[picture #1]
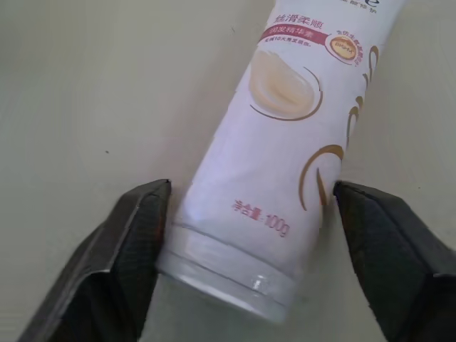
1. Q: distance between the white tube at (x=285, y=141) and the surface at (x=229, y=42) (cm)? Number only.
7.2
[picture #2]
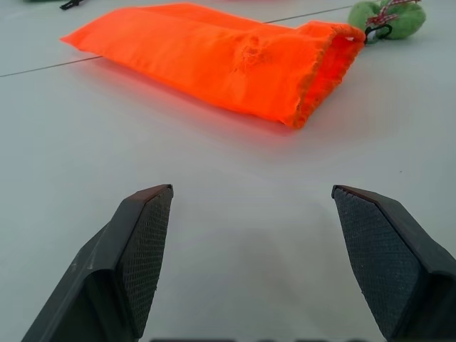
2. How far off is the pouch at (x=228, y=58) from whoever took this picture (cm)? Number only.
18.4
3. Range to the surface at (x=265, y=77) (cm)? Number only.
17.3
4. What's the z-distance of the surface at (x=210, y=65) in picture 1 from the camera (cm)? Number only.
12.8
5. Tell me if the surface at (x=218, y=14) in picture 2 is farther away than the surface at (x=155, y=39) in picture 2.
Yes
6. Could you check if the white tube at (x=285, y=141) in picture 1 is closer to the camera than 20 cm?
Yes
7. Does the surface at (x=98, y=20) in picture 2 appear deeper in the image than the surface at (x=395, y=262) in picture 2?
Yes
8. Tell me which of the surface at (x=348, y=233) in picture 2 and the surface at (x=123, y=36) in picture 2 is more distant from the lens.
surface at (x=123, y=36) in picture 2
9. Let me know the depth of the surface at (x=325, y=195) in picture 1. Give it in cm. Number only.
8.6
